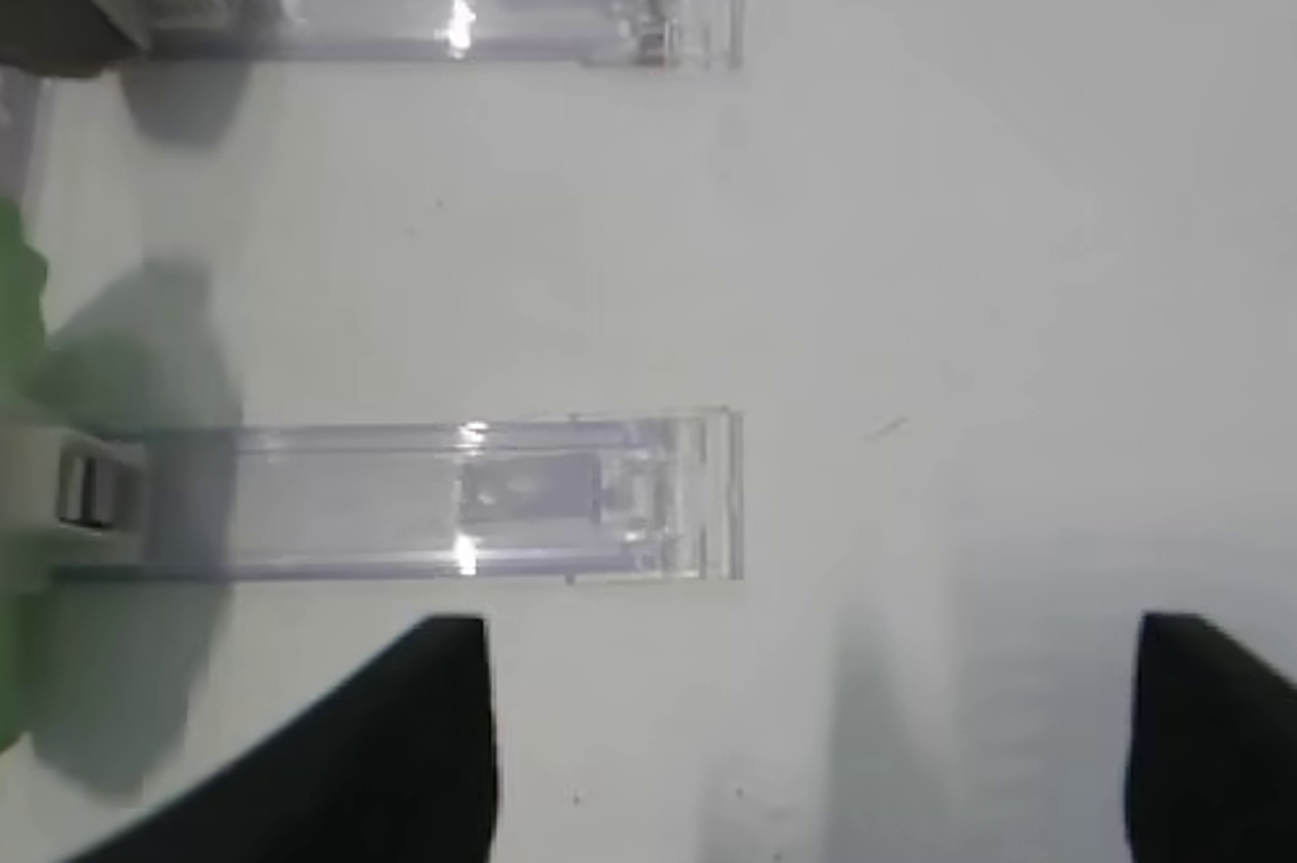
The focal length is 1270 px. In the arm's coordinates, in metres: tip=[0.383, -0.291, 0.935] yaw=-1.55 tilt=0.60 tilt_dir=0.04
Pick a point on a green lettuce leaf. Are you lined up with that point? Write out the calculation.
Green lettuce leaf: pixel (1, 653)
Spot straight below the gripper: (818, 712)
Gap right in the image: about -0.162 m
Gap up in the image: about 0.010 m
Image right, in the arm's axes = (cos(yaw), sin(yaw)) = (cos(-1.55), sin(-1.55)) = (0.021, -1.000)
Image up, in the arm's axes = (-sin(yaw), cos(yaw)) = (1.000, 0.021)
Move = gap right * image right + gap up * image up = -0.162 * (0.021, -1.000) + 0.010 * (1.000, 0.021) = (0.007, 0.162) m
Target = tip + move = (0.383, -0.291) + (0.007, 0.162) = (0.390, -0.129) m
Distance to move = sqrt(0.007^2 + 0.162^2) = 0.162 m
Lined up (within 0.02 m)? 0.162 >= 0.02, so no
